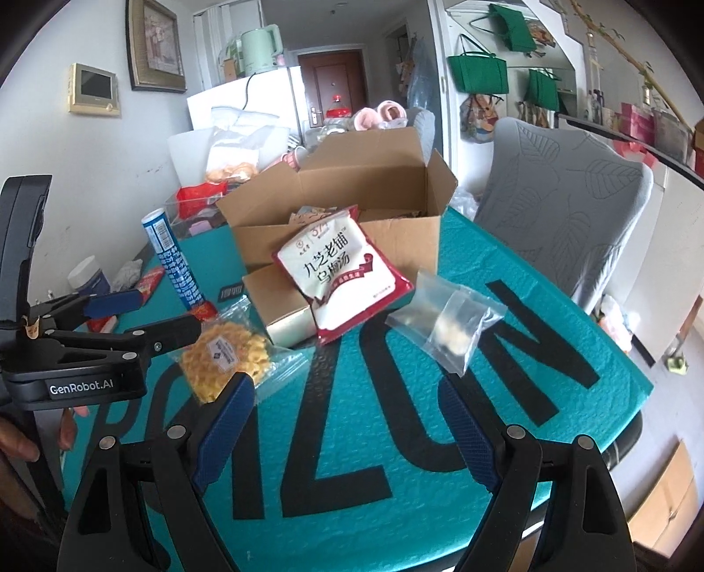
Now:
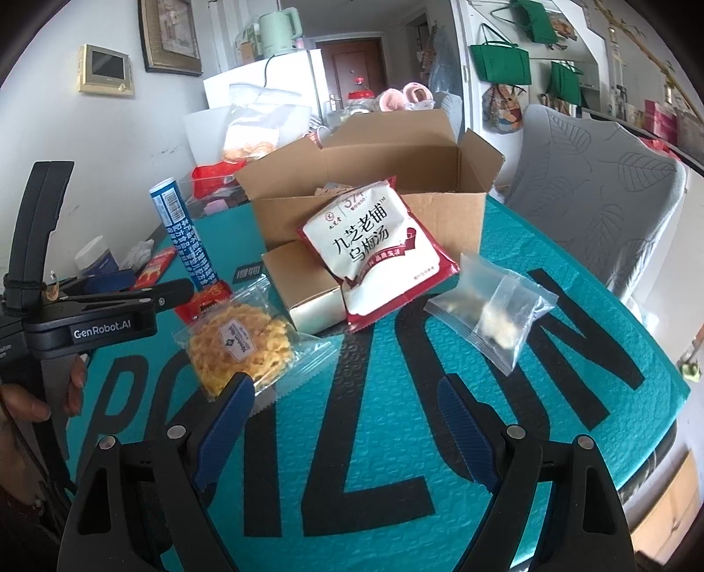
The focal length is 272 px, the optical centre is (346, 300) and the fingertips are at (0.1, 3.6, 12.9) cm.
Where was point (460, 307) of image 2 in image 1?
[416, 320]
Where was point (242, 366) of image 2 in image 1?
[230, 374]
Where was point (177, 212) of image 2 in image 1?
[166, 241]
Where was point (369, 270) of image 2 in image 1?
[334, 291]
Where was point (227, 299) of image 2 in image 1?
[213, 317]
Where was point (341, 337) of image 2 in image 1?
[312, 349]
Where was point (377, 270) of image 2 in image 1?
[341, 291]
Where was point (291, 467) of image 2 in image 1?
[271, 460]
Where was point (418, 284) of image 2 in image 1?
[377, 302]
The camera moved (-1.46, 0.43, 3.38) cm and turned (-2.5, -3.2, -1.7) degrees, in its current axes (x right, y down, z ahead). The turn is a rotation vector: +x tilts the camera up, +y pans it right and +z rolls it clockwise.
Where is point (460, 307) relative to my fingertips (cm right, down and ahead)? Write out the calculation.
Same point in image 1: (416, 320)
Lens distortion: too large to triangulate
Depth by eye ~ 20.0 cm
Right of the camera ~ 8.9 cm
Down from the camera ~ 0.6 cm
From the fingertips = (right, down, depth) - fingertips = (8.9, 0.6, 20.0) - (0.1, 3.6, 12.9) = (8.8, -3.0, 7.1) cm
Between the fingers? no
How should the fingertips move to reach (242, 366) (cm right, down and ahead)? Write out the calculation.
Same point in image 1: (230, 374)
Lens distortion: small
Corrected for the turn = (230, 374) rotated by (2.5, 3.2, 1.7) degrees = (247, 357)
Shift in y = 357 - 366 = -9 px, too small to triangulate
Depth by eye ~ 18.0 cm
Right of the camera ~ -7.4 cm
Down from the camera ~ 4.7 cm
From the fingertips = (right, down, depth) - fingertips = (-7.4, 4.7, 18.0) - (0.1, 3.6, 12.9) = (-7.5, 1.1, 5.1) cm
Between the fingers? no
